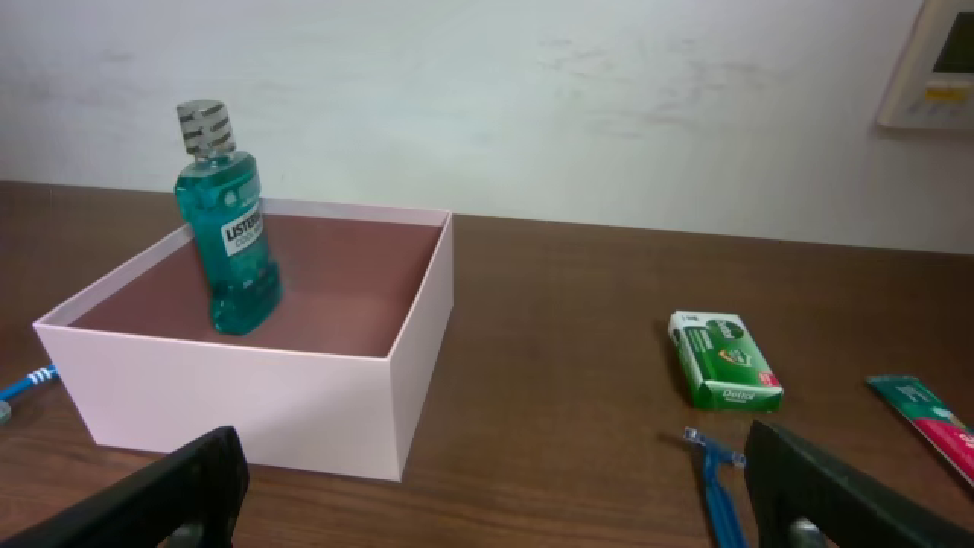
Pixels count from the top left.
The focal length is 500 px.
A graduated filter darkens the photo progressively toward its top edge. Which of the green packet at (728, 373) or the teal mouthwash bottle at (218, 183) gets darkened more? The teal mouthwash bottle
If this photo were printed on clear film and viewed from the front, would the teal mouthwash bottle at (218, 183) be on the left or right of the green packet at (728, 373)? Left
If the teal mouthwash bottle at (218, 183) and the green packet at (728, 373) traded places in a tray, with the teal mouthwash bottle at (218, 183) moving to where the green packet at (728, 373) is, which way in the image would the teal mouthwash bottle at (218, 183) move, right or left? Right
